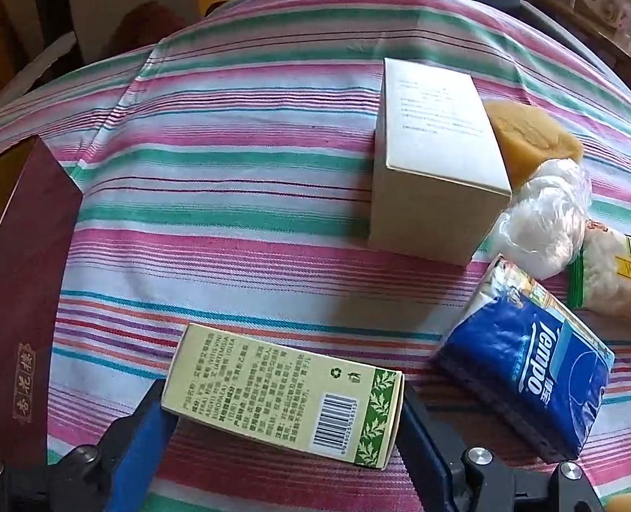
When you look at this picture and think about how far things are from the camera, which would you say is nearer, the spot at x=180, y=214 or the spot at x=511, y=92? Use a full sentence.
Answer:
For the spot at x=180, y=214 versus the spot at x=511, y=92, closer to the camera is the spot at x=180, y=214.
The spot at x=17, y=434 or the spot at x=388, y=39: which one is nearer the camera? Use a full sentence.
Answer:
Between the spot at x=17, y=434 and the spot at x=388, y=39, the one that comes first in depth is the spot at x=17, y=434.
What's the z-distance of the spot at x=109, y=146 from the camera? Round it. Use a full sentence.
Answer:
Measured from the camera, the spot at x=109, y=146 is 22 cm away.
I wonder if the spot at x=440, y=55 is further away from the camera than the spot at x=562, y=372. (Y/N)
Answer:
Y
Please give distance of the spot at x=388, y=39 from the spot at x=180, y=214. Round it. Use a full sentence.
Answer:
The spot at x=180, y=214 lies at a distance from the spot at x=388, y=39 of about 23 cm.
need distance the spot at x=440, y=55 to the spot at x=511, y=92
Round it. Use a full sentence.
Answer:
The straight-line distance between the spot at x=440, y=55 and the spot at x=511, y=92 is 7 cm.
